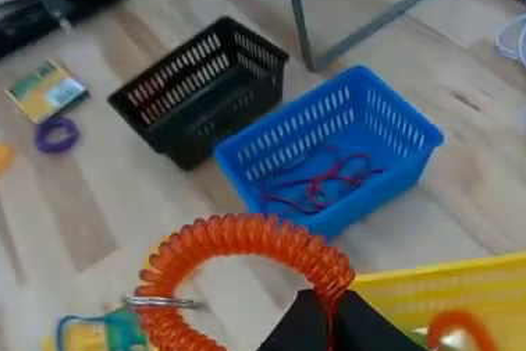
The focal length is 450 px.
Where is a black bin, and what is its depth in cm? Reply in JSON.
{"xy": [203, 92], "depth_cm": 49.7}
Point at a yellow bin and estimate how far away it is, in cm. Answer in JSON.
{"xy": [522, 291], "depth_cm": 30.5}
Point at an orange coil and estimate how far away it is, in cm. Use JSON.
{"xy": [244, 234], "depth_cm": 11.6}
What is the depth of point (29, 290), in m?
0.416
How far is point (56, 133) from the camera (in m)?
0.518
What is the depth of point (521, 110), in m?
0.406
